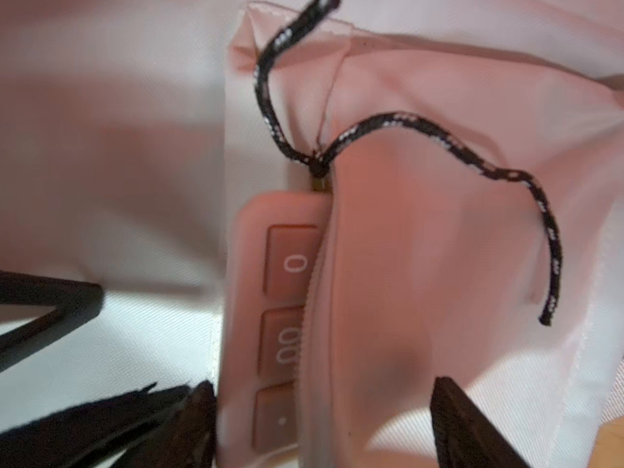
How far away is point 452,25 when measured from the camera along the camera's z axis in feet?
0.370

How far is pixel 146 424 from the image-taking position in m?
0.100

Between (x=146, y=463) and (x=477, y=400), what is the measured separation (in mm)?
156

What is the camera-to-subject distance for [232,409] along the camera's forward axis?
0.318 feet

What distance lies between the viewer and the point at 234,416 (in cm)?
9.7

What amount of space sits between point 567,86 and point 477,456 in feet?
0.444

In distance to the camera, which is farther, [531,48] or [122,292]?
[122,292]

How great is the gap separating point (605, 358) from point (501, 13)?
0.175m

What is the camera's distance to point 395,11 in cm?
10.7

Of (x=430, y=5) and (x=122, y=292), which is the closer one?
(x=430, y=5)

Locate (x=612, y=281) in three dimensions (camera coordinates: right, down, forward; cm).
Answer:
(16.0, 2.3, 16.4)

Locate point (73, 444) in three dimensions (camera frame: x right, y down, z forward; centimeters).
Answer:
(-5.6, 4.6, 8.1)

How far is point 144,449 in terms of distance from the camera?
73 millimetres

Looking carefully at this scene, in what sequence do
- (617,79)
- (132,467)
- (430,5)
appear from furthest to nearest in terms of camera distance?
(617,79), (430,5), (132,467)

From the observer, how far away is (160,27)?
10.9 cm

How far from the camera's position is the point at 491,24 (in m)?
0.115

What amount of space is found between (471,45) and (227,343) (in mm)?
131

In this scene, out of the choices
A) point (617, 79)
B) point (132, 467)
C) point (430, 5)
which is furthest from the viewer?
point (617, 79)

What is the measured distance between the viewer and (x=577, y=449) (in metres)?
0.178

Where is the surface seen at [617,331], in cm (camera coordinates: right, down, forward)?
(16.4, 4.9, 16.8)

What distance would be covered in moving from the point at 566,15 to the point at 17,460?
0.702 ft
